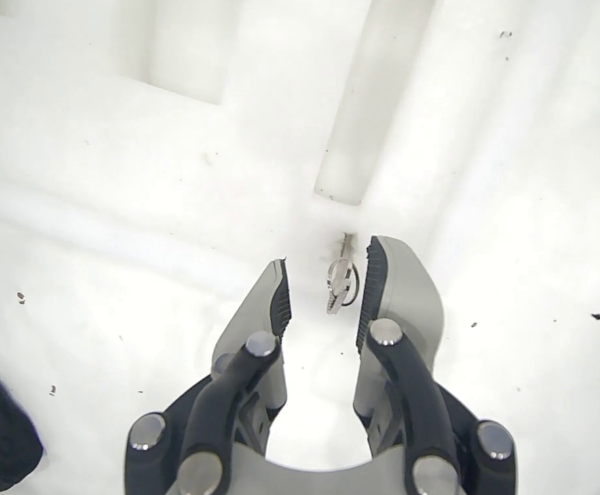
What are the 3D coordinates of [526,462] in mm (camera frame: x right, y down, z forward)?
(174, 167, 210)

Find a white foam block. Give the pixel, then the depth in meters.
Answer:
(84,145), 0.150 meters

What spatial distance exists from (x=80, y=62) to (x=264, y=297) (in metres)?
0.13

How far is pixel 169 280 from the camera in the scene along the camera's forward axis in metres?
0.21

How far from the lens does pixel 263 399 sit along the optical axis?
0.264ft

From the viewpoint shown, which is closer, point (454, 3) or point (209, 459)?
point (209, 459)

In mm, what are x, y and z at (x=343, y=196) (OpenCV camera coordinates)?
(19, -23, 142)

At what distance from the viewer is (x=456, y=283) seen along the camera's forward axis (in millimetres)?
177

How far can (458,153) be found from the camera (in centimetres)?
12.7

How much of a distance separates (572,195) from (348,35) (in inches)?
5.56

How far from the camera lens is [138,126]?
14.6cm

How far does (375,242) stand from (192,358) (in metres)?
0.17

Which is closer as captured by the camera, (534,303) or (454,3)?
(454,3)

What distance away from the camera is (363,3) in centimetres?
12.0

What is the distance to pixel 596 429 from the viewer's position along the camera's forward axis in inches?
7.56

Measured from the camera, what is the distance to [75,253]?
210 mm

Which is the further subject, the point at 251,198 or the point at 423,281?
the point at 251,198

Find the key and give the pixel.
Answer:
[337,273]
